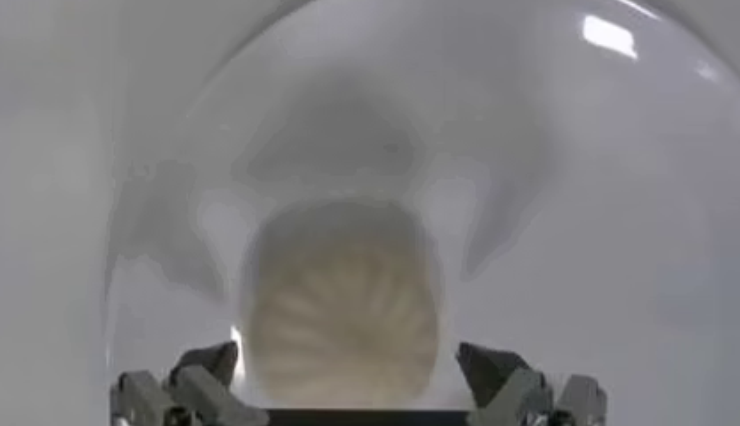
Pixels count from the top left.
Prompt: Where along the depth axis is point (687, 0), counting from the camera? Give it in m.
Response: ~0.283 metres.

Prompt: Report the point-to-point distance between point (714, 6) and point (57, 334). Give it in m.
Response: ~0.335 metres.

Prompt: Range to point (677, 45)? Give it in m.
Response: ~0.252 metres.

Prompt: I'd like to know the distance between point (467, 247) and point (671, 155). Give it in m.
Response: ~0.102 metres.

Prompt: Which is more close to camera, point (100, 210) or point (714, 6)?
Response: Point (100, 210).

